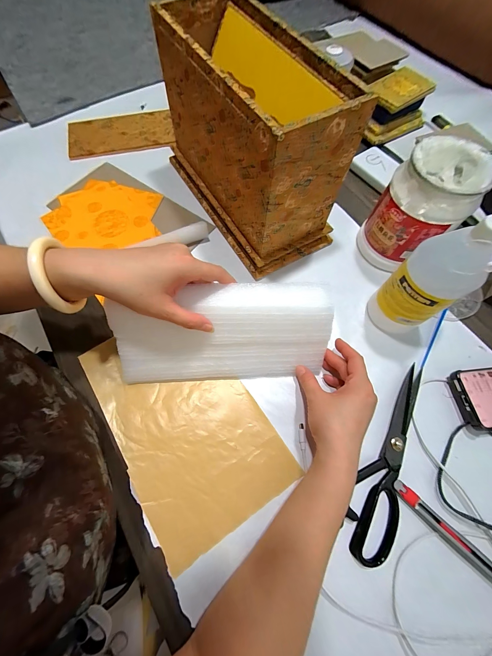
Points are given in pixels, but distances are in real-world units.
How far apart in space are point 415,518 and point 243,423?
0.225 metres

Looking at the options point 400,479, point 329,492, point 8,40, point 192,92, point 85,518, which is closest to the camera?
point 85,518

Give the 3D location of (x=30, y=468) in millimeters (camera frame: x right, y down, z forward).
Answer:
(-152, 101, 166)

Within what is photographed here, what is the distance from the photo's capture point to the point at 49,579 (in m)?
0.138

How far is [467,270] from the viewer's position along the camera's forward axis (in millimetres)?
271

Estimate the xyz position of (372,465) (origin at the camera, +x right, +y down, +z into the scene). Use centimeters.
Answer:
(15.4, 17.1, 30.7)

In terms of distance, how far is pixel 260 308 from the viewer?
298 millimetres

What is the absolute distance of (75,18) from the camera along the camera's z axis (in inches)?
27.89

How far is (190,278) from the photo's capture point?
0.864 ft

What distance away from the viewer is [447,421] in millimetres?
339

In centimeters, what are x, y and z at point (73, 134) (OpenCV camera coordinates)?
(-35.5, -39.2, 54.1)

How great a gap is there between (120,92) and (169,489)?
806 millimetres

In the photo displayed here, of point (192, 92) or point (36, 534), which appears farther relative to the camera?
point (192, 92)

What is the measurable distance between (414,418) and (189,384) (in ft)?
0.992

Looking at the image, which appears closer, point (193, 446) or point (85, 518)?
point (85, 518)

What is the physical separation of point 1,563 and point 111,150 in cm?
65.0

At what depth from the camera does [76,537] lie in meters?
0.166

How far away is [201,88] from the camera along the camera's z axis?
32.9 cm

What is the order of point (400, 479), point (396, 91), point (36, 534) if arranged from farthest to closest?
point (396, 91), point (400, 479), point (36, 534)

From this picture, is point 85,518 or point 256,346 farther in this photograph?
point 256,346

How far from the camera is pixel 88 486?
7.67 inches

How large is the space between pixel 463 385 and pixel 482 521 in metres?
0.155

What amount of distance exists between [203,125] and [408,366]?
43.5cm
